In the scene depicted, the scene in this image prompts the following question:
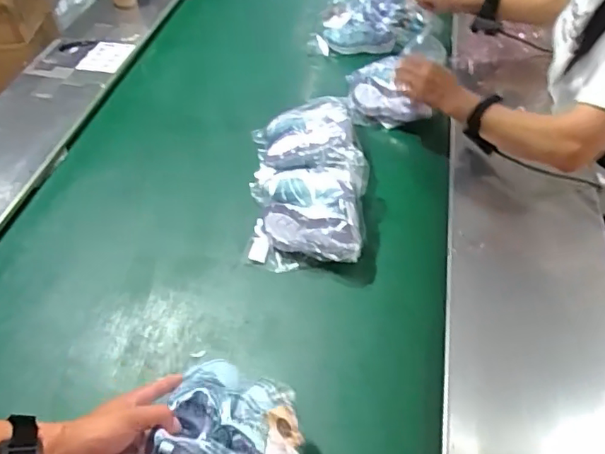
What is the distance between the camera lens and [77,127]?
1.150 metres

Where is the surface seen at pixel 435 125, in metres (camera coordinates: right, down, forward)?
(0.276, -0.210, 1.106)

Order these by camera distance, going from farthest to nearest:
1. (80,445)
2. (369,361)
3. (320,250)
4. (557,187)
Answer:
(557,187), (320,250), (369,361), (80,445)

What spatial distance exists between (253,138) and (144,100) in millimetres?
314

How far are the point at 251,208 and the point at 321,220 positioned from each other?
190 mm

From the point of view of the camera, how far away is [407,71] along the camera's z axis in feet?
3.304

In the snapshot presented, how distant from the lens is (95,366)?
2.510ft

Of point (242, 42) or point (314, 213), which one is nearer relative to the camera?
point (314, 213)

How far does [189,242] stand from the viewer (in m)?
0.982

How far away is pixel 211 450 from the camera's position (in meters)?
0.532

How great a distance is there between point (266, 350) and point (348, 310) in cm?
14.1

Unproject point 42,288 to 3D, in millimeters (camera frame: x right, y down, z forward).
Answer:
(-440, 104, 882)

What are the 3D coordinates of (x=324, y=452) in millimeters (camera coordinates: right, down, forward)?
(28, 292, 673)

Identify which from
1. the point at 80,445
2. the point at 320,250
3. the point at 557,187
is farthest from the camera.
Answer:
the point at 557,187

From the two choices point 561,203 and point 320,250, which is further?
point 561,203

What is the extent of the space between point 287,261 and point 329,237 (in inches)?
3.45

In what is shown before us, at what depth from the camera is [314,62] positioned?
53.30 inches

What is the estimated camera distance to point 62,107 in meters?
1.181

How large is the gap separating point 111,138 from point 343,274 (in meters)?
0.622

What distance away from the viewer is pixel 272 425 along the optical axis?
21.98 inches

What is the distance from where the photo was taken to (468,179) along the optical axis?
3.443 feet

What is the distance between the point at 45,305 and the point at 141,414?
16.45 inches

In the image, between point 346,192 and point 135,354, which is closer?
point 135,354
